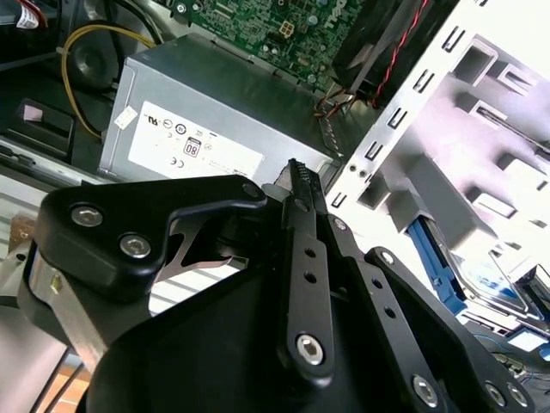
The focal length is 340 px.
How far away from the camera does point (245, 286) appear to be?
0.270ft

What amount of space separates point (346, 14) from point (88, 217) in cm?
29.3

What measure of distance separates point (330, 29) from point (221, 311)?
0.961ft

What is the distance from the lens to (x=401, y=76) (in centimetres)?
18.0

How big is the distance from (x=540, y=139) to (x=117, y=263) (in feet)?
1.418

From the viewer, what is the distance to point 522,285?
43.38 inches

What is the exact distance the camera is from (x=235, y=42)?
0.309 meters

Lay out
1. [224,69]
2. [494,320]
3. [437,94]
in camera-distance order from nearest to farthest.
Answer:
[224,69] < [494,320] < [437,94]

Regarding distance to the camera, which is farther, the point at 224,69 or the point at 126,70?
the point at 224,69

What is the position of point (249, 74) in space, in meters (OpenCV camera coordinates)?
(-0.020, -0.109, 0.285)

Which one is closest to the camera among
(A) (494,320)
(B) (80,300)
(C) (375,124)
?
(B) (80,300)

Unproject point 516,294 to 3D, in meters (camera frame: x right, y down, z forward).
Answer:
(0.231, 0.086, 0.321)

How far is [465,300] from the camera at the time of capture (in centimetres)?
27.6

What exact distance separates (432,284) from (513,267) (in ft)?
0.765

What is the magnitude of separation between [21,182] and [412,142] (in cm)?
34.7

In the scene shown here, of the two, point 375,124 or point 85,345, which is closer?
point 85,345

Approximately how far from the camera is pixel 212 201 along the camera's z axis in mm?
99

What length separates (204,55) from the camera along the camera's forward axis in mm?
266

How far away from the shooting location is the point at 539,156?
36.3 centimetres

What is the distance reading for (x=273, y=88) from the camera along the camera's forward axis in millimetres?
285

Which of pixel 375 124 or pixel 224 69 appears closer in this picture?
pixel 375 124

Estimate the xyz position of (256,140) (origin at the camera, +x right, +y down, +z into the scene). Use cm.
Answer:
(-1.1, -3.9, 20.9)
